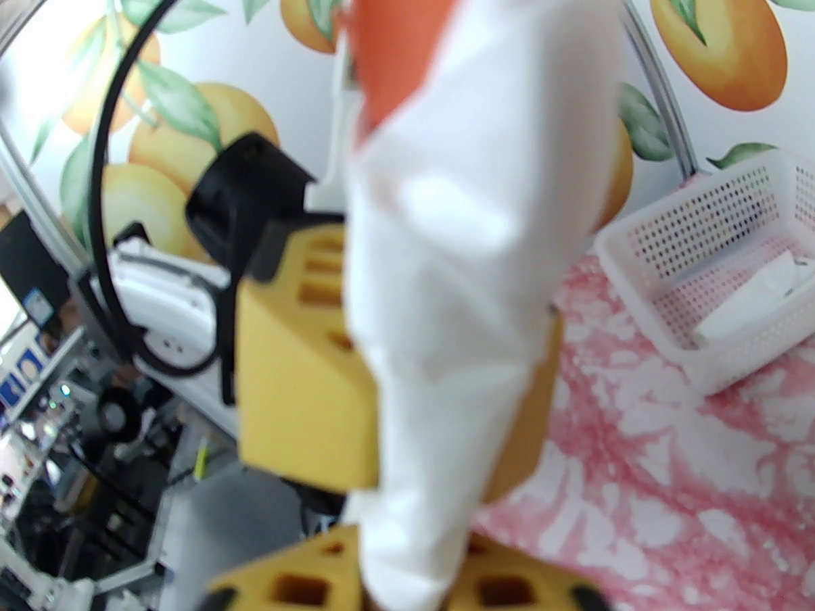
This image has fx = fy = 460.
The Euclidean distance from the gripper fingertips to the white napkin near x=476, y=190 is 7.9 cm.
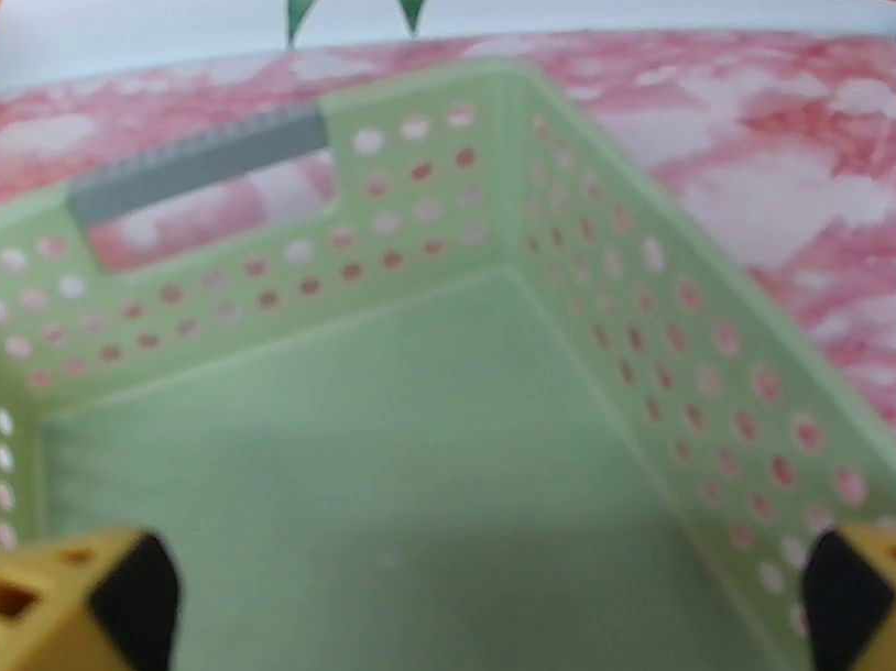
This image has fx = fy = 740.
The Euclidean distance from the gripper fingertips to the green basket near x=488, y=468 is 11.9 cm.
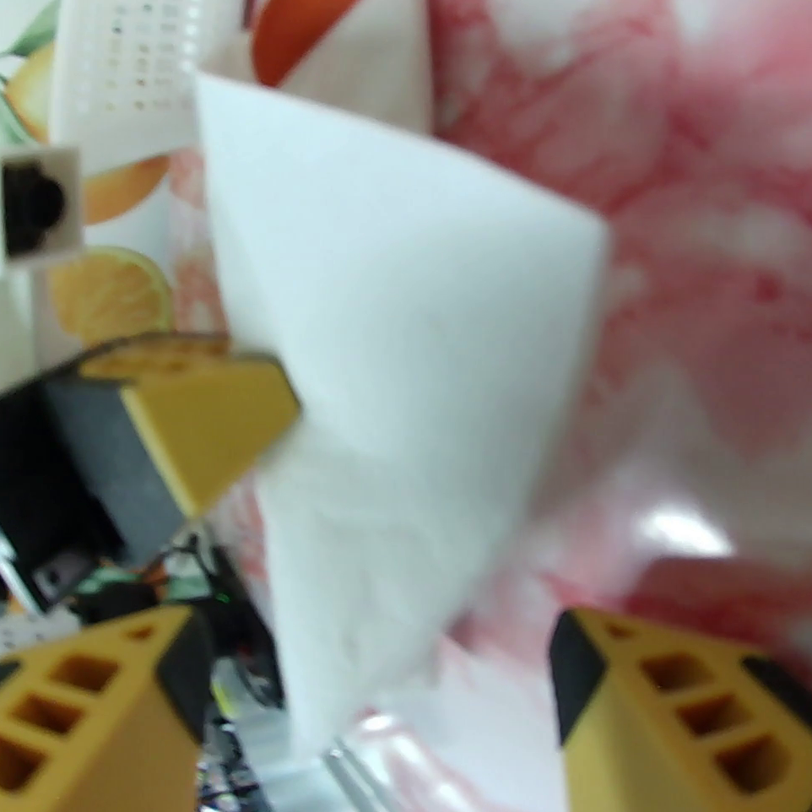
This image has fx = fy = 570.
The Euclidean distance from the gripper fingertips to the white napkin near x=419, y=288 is 6.2 cm.
